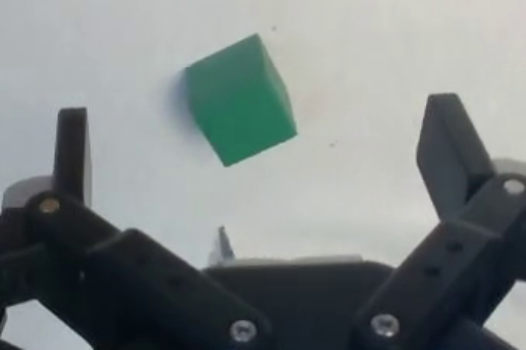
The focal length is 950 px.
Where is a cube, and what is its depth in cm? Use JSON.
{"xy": [238, 97], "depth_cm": 56.1}
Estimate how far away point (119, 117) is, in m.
0.625
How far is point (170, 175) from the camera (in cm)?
66.0
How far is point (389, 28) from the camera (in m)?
0.587
